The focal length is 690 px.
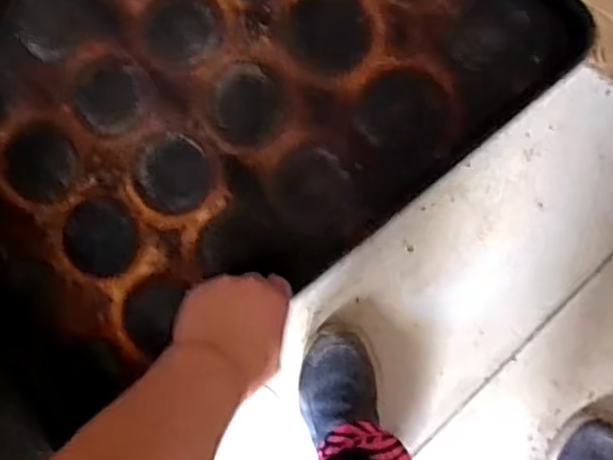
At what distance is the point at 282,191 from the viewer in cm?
61.4

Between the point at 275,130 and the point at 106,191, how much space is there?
0.17 m

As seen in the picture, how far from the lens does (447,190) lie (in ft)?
2.98

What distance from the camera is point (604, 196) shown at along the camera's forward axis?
2.954 feet

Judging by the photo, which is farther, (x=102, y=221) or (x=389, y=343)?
(x=389, y=343)

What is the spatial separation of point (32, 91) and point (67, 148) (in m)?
0.07

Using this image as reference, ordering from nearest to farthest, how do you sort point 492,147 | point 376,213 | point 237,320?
point 237,320 → point 376,213 → point 492,147

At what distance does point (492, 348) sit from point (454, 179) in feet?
0.73

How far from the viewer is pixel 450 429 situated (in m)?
0.99

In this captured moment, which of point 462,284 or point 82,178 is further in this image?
point 462,284

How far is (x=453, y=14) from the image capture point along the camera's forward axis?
572 millimetres

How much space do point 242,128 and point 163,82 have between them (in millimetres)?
85

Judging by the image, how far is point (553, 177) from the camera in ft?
2.94

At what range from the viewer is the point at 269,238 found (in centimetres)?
62.0

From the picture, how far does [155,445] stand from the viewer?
39.8cm

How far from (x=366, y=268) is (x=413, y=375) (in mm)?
155

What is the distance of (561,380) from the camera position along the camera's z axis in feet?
3.14

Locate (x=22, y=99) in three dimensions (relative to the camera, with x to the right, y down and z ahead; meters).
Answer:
(-0.273, -0.125, 0.629)

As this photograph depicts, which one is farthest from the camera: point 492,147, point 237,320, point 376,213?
point 492,147

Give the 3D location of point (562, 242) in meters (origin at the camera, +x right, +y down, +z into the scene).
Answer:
(0.313, 0.008, 0.918)

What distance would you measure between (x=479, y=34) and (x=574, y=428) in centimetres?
59.1

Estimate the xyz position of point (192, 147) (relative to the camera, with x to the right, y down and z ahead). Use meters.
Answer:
(-0.105, -0.076, 0.622)

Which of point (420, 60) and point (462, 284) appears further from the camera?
point (462, 284)
